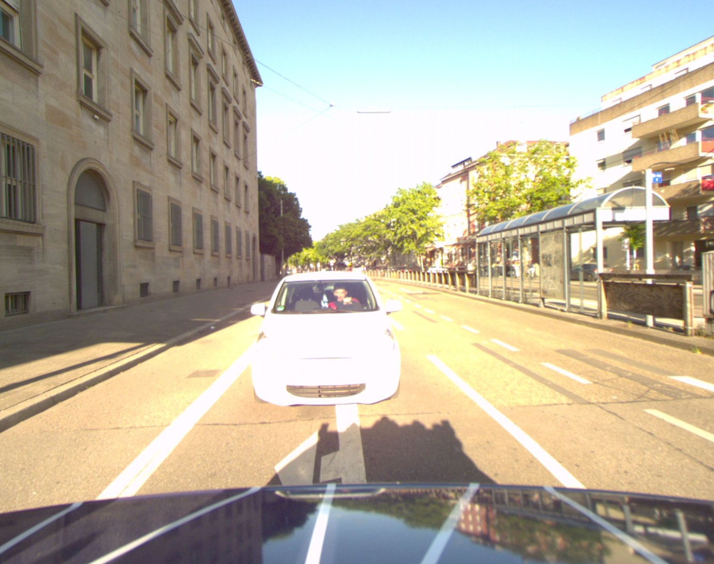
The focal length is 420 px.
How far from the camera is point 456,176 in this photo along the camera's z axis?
219 ft

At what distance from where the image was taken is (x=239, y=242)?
106ft

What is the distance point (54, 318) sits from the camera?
35.0 ft

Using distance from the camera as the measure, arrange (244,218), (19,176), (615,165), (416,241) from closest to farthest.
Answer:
(19,176) < (244,218) < (615,165) < (416,241)

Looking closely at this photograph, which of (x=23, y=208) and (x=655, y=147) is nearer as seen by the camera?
(x=23, y=208)

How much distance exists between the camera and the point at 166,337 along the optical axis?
9.85 m

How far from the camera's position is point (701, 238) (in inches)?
1300

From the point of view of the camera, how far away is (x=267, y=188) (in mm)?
53280

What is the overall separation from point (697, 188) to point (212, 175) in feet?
111

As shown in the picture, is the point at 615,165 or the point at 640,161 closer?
the point at 640,161

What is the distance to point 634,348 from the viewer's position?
796 centimetres

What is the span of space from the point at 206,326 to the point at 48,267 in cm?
428

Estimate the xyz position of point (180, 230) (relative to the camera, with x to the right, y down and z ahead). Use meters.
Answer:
(-8.53, -2.48, 19.56)

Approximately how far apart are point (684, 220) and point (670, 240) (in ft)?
9.96

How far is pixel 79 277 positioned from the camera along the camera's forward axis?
12221 mm

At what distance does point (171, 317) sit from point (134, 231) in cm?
417

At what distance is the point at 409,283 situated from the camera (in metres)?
33.3

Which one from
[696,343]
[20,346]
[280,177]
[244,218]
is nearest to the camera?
[696,343]

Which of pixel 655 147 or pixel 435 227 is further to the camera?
pixel 435 227

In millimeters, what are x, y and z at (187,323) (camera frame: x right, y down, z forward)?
(-5073, 1217, 12187)

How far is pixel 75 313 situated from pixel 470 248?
58.1m

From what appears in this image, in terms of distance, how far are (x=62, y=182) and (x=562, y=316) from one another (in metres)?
14.1

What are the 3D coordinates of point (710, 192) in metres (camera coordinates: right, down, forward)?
(25.04, -6.44, 31.69)
